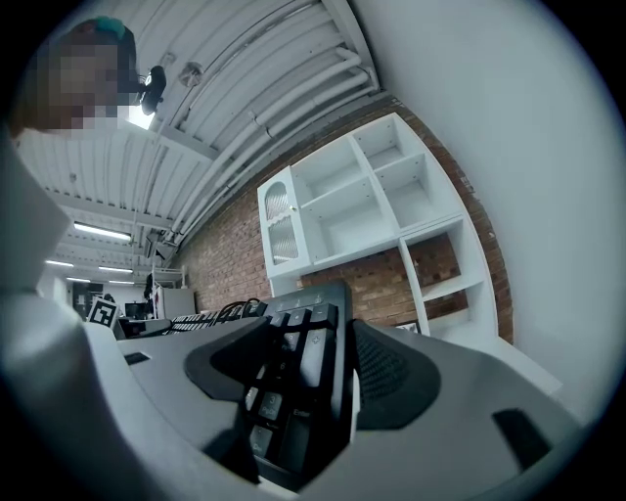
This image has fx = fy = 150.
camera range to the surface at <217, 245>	1794 mm
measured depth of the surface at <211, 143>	1324 mm
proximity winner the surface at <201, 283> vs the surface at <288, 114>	the surface at <288, 114>
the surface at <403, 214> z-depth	738 mm
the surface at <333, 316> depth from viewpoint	93 mm
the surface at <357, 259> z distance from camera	903 mm
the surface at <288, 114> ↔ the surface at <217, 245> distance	1738 mm
